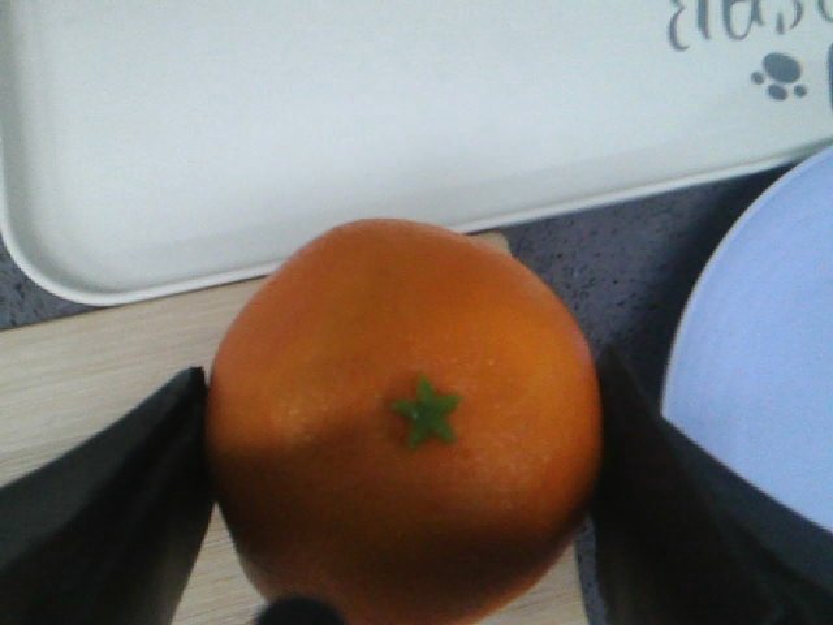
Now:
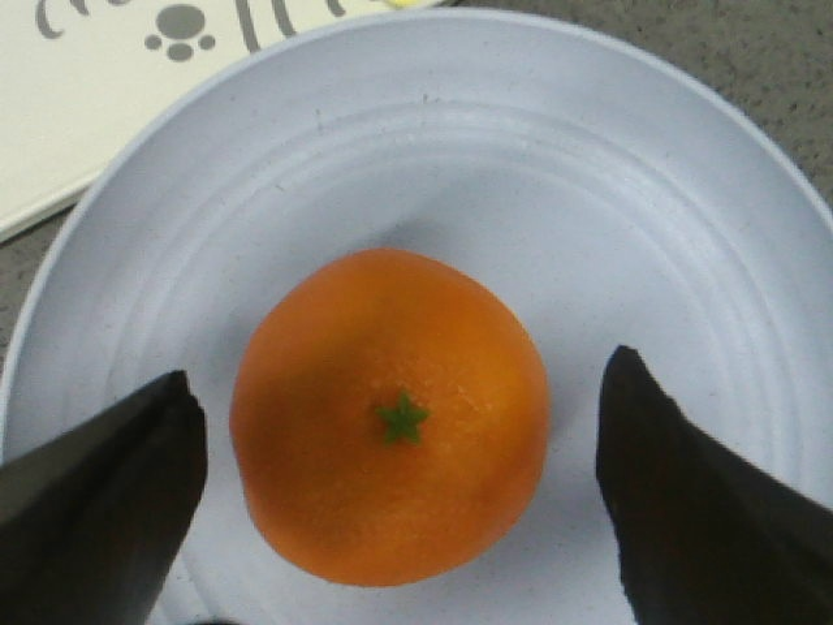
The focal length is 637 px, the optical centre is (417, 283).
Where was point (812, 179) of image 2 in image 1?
out of view
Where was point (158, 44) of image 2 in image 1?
[761, 81]
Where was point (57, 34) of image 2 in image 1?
[683, 48]
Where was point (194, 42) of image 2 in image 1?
[790, 87]
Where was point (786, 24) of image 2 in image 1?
out of view
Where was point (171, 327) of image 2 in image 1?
[747, 311]
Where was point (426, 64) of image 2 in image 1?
out of view
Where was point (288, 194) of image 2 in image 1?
out of view
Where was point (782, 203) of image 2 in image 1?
out of view
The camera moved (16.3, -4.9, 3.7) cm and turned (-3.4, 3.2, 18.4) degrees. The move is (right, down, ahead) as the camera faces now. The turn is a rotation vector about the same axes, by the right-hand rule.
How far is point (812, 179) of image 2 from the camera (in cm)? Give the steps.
Match in image 1: out of view, so can't triangulate
Depth by eye ~ 21.2 cm
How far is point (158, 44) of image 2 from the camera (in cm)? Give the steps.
Match in image 1: (761, 81)
Lens distortion: small
With the camera's turn undone = (761, 81) rotated by (3.4, -3.2, -18.4) degrees = (639, -49)
Parallax in x = 639 - 158 = 481 px
Pixels from centre = 639 - 417 = 222 px
Depth = (focal length * move right - pixels from centre * move ahead) / parallax = (637 * 16.3 - 222 * 3.7) / 481 = (10383.1 - 821.4) / 481 = 9561.7 / 481 = 19.9 cm
